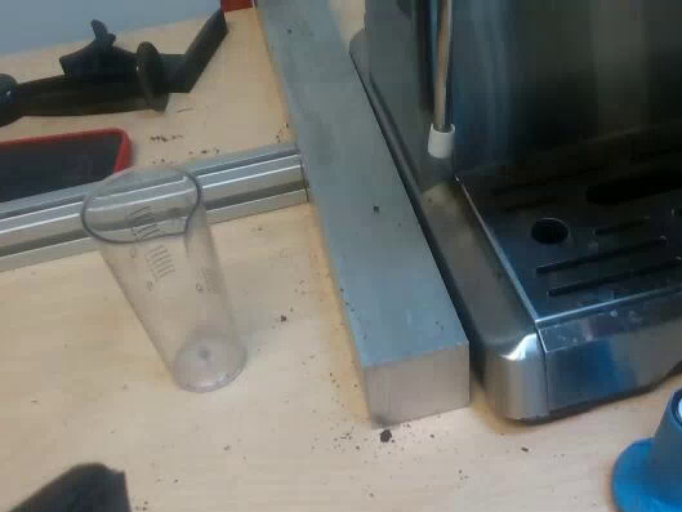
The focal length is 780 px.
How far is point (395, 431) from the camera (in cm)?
38.9
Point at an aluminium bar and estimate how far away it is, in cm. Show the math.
Position in the image: (371, 232)
Endpoints: (317, 216), (405, 191)
Span in the image = √((405 − 317)² + (216 − 191)²) = 91 px
Actual span ≈ 5.0 cm
Distance = focal length × actual span ÷ span in the image = 780 × 5.0 ÷ 91 = 42.9 cm
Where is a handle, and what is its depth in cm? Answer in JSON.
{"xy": [88, 75], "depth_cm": 58.5}
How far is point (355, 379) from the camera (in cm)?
41.3
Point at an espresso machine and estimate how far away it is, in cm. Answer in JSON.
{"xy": [655, 232], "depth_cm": 38.4}
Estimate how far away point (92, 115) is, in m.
0.593
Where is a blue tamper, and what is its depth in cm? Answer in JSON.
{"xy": [665, 477], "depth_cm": 32.5}
